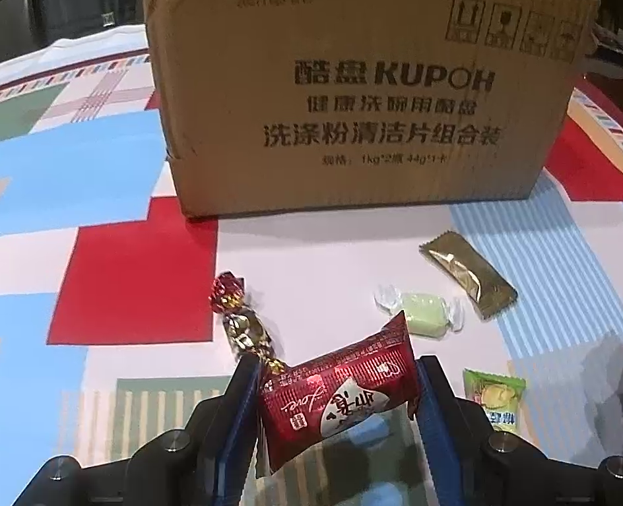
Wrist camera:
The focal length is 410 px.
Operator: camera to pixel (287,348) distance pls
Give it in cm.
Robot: 18.5 cm
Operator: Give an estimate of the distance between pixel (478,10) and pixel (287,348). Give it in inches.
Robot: 7.2 in
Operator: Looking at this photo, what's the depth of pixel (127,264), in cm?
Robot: 21.7 cm
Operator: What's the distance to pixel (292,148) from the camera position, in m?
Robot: 0.206 m
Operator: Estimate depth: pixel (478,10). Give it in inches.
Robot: 6.0 in
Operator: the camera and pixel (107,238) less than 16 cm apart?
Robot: no
